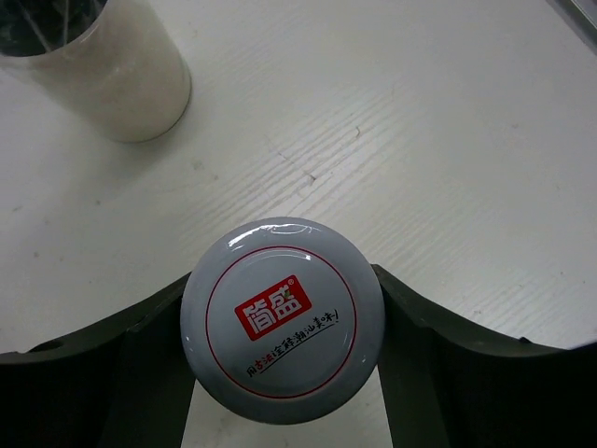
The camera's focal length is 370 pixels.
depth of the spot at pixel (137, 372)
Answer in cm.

8.3 centimetres

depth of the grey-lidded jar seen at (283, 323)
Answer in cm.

10.1 centimetres

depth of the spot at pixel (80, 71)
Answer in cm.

13.8 centimetres

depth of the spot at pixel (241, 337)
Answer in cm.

10.0 centimetres

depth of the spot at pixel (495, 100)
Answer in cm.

21.3 centimetres

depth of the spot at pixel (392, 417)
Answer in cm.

10.9 centimetres

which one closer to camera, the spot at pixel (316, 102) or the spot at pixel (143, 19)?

the spot at pixel (143, 19)

